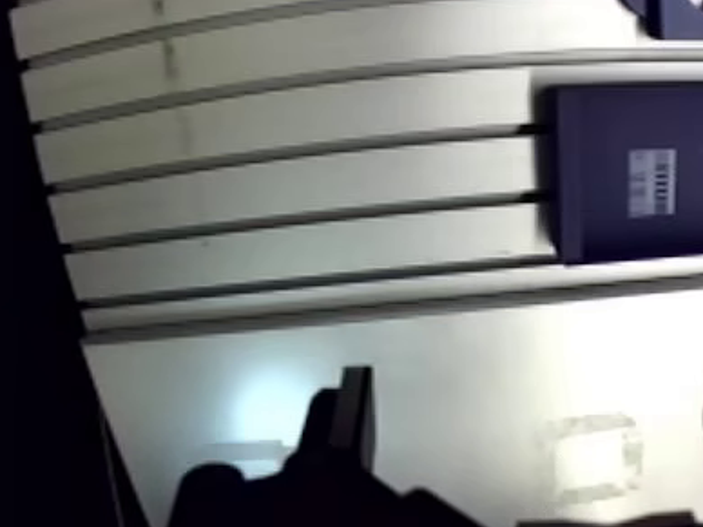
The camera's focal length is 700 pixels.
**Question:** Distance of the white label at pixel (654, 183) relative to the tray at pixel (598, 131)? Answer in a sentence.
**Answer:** The estimated distance from the white label at pixel (654, 183) to the tray at pixel (598, 131) is 5.9cm.

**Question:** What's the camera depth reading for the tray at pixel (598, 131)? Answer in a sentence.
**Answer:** From the lens, the tray at pixel (598, 131) is about 45.9cm away.

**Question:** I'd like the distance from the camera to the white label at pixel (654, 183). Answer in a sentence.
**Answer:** Judging by eye, the white label at pixel (654, 183) is 46.9cm from the camera.

